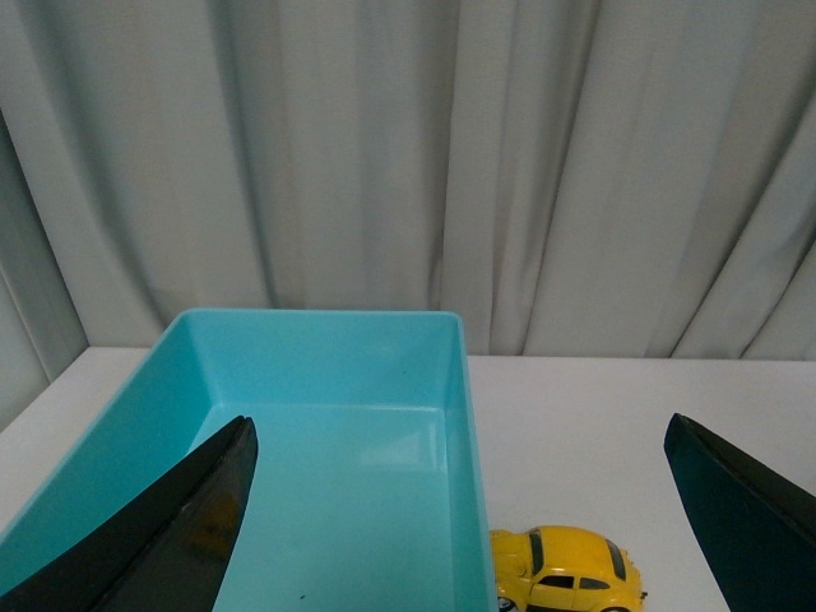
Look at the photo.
Estimate how much forward motion is left before the fingertips come level with the turquoise bin at (466, 384). -> 20.1 centimetres
Would the gripper have to move left or right to meet the turquoise bin at (466, 384)? -> right
